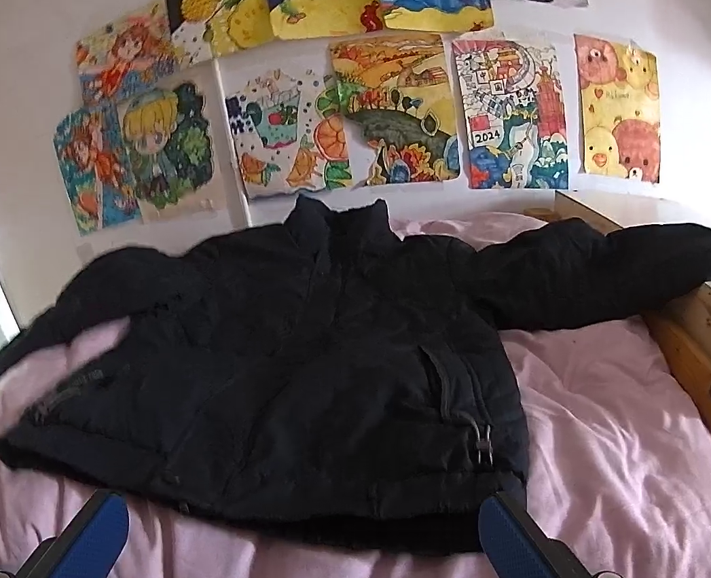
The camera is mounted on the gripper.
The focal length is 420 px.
In this image, the depth of the spot at column 396, row 284 is roughly 0.61 m.
Seen from the camera, the pink quilt at column 617, row 445 lies at a depth of 0.29 m.
Of the spot at column 629, row 365 and the spot at column 341, row 415, the one with the larger depth is the spot at column 629, row 365.
distance from the spot at column 629, row 365 to the spot at column 396, row 284 is roughly 0.34 m
The spot at column 32, row 443 has a depth from the camera of 0.28 m.
Relative to the camera, the spot at column 612, row 313 sits at a depth of 0.50 m.
The difference in camera distance, the spot at column 25, row 318 minus the spot at column 439, row 394, is 0.90 m.
